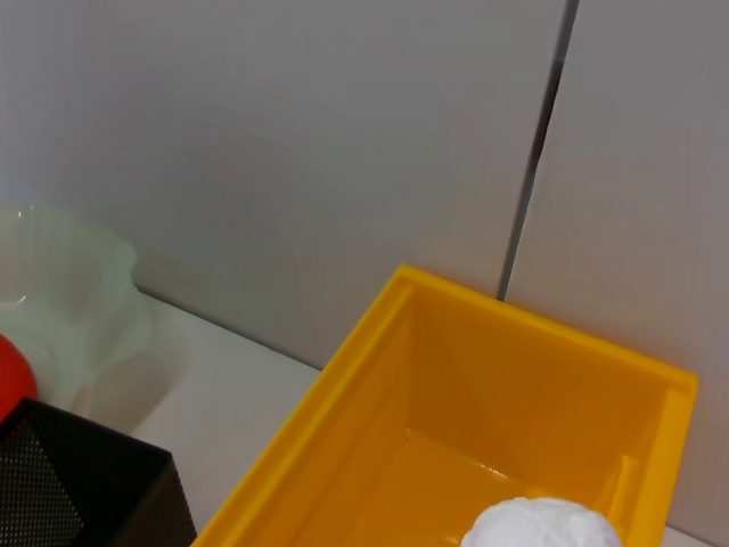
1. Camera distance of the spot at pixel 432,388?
Around 39.7 centimetres.
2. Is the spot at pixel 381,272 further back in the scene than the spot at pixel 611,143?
Yes
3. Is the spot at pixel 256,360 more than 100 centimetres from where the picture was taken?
No
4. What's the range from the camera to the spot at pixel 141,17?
That's 32.2 centimetres.
